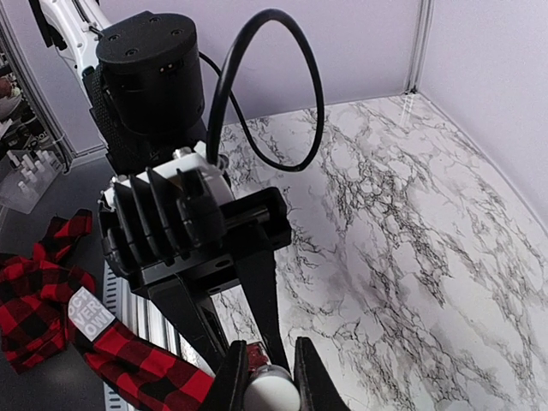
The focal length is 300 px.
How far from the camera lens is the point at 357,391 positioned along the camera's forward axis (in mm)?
313

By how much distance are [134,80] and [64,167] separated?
27.81 inches

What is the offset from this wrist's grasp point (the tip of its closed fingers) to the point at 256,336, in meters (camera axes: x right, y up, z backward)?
(-0.015, -0.130, -0.282)

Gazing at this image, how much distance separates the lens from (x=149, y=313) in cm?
40.6

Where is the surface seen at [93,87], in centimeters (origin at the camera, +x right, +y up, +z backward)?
(-14.6, 9.7, -20.7)

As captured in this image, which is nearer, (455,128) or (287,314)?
(287,314)

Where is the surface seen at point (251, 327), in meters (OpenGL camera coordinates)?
(-0.022, -0.172, -0.384)

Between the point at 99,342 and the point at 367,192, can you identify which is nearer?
the point at 99,342

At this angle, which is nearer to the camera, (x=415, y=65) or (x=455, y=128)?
(x=455, y=128)

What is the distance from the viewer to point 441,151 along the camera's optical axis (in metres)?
0.58

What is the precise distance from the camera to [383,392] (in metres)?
0.31

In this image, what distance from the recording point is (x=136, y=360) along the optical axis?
0.32m

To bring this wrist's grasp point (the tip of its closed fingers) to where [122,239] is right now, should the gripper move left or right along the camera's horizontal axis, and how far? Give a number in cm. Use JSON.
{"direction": "left", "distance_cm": 3.8}

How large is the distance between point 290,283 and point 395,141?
40.7 cm

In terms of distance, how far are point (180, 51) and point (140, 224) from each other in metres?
0.10

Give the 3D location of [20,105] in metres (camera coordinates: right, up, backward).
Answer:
(-1.173, 0.461, -1.009)

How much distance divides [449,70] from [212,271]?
0.80m

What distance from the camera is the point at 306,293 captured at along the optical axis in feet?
1.35

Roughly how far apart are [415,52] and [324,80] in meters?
0.30

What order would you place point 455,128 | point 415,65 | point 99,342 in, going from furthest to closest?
point 415,65, point 455,128, point 99,342

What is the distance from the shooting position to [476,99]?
570mm

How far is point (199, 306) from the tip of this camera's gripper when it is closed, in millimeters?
58

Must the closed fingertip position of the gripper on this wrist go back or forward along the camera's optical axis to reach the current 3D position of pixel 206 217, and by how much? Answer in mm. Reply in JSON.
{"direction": "back", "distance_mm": 19}

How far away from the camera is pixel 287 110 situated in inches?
30.66

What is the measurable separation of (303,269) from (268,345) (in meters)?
0.31

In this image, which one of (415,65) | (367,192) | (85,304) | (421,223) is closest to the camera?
(85,304)

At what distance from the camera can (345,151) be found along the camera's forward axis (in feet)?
1.98
